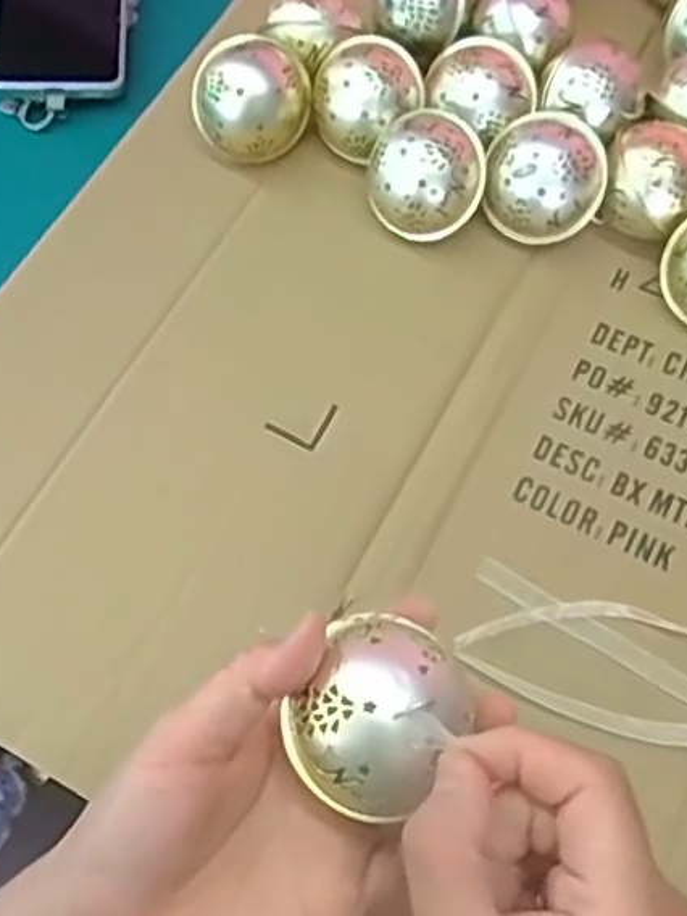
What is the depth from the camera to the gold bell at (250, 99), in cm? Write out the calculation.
Edges: (251, 32), (250, 165)
Real span across the line of sight ~ 7.0 cm
Span in the image = sqrt((251 - 250)**2 + (165 - 32)**2) = 133 px
Focal length ~ 970 px
Depth = focal length * real span / span in the image = 970 * 7.0 / 133 = 51.1 cm
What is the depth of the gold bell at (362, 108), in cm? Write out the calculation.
Edges: (406, 50), (321, 139)
Real span across the line of sight ~ 6.4 cm
Span in the image = sqrt((406 - 321)**2 + (139 - 50)**2) = 123 px
Depth = focal length * real span / span in the image = 970 * 6.4 / 123 = 50.5 cm
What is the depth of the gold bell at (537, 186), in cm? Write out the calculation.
Edges: (545, 110), (545, 245)
Real span across the line of sight ~ 6.6 cm
Span in the image = 245 - 110 = 135 px
Depth = focal length * real span / span in the image = 970 * 6.6 / 135 = 47.4 cm
